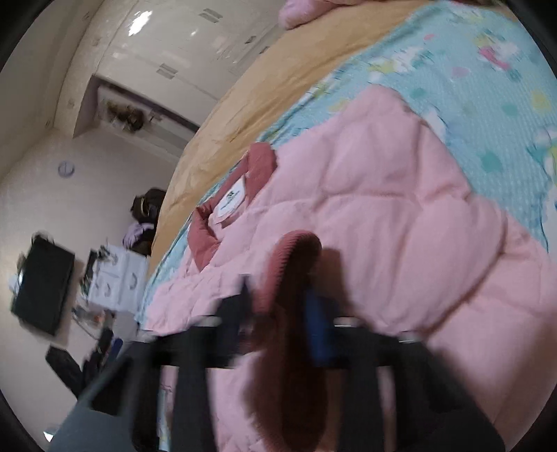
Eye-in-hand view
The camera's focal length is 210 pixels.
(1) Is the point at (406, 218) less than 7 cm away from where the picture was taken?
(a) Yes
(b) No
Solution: b
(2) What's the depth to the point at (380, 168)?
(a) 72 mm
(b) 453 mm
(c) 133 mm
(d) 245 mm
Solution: c
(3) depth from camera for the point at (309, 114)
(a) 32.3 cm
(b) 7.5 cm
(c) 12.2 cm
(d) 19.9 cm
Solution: a
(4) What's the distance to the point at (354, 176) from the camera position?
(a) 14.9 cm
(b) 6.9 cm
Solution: a
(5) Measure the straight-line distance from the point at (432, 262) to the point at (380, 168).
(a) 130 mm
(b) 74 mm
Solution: b
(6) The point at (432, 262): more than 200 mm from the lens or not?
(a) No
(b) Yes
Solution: a
